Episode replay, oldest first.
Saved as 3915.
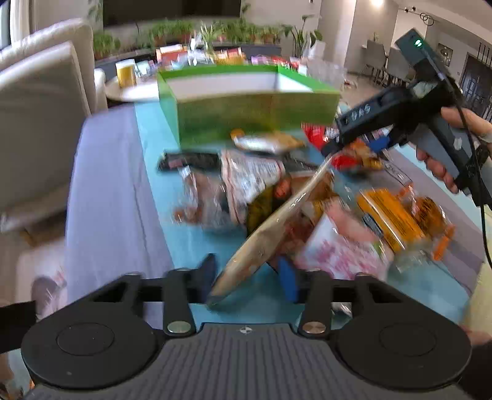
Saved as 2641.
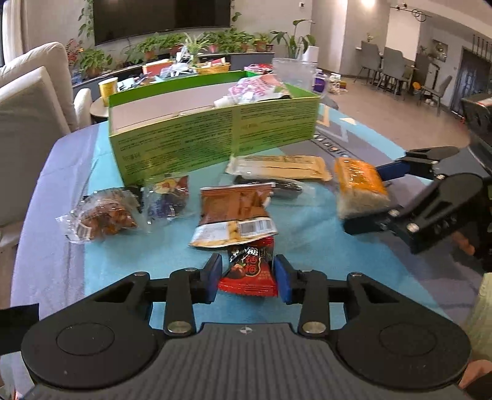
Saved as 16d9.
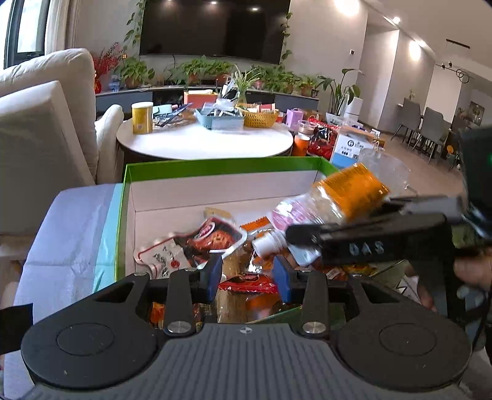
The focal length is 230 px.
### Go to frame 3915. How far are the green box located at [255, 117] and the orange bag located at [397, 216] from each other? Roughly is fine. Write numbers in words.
Twenty-two centimetres

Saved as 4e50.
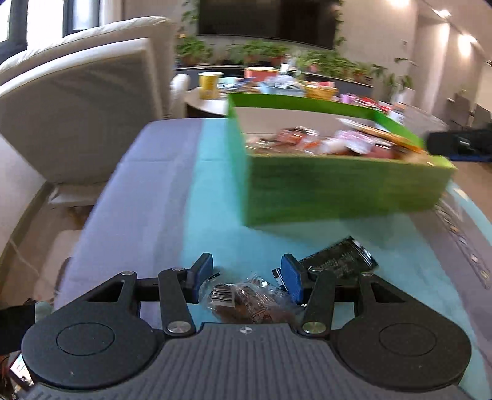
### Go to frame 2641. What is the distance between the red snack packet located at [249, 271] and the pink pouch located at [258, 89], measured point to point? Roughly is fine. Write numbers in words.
Twenty-two centimetres

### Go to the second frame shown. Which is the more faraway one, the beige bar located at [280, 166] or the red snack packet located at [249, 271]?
The beige bar

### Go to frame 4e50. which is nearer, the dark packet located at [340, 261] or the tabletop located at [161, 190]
The dark packet

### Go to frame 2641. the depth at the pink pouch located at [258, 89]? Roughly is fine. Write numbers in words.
Twenty-six centimetres

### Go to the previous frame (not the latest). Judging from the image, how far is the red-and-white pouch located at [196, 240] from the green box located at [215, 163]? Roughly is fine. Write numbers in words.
Ten centimetres

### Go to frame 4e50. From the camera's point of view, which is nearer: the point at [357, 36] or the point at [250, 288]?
The point at [250, 288]

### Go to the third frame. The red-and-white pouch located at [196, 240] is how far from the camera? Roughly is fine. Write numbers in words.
Twenty-three centimetres

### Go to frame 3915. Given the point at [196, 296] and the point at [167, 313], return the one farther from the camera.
The point at [196, 296]

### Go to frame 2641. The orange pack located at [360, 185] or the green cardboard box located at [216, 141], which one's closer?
The orange pack

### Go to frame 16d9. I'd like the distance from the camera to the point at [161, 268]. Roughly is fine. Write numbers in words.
Twenty centimetres

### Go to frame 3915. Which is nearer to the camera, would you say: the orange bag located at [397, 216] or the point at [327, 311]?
The point at [327, 311]

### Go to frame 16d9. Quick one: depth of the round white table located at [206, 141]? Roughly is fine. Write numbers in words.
Seventy-seven centimetres

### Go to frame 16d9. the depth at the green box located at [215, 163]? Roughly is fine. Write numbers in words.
Twenty-eight centimetres

